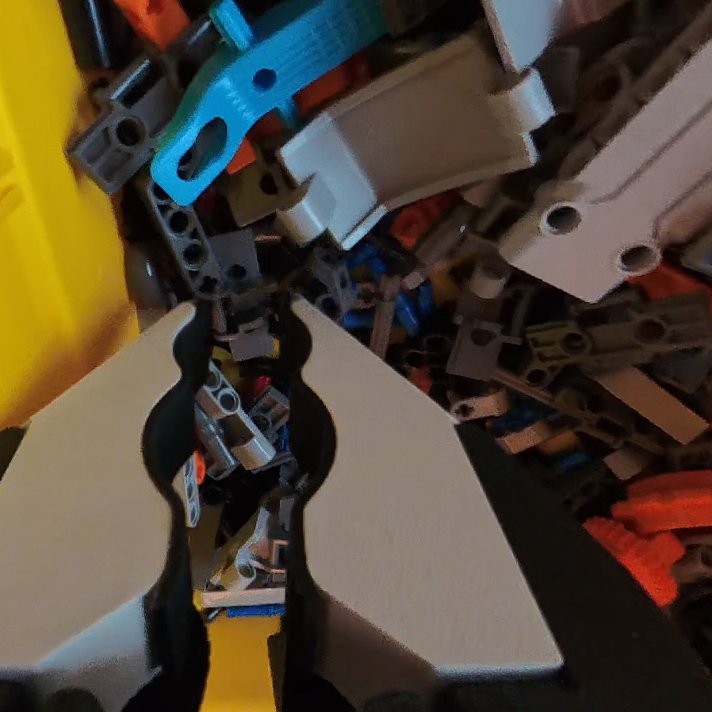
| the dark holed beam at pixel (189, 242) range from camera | 13.2 cm |
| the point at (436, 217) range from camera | 14.2 cm |
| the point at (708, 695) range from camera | 6.8 cm |
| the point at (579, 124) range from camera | 11.5 cm |
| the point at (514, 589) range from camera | 7.5 cm |
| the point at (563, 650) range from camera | 7.0 cm |
